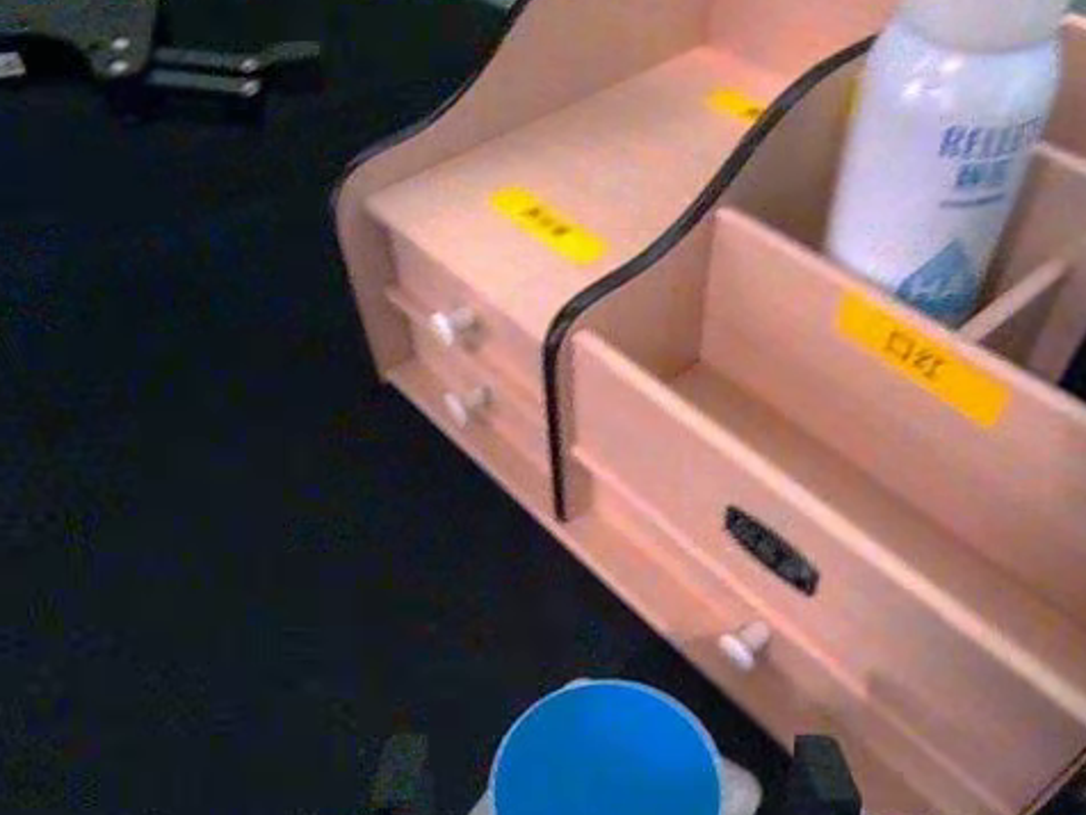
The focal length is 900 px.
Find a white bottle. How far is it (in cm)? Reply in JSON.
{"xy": [952, 135], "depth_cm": 20.4}
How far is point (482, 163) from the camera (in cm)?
32.1
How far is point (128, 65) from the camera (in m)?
0.300
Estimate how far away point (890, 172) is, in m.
0.220
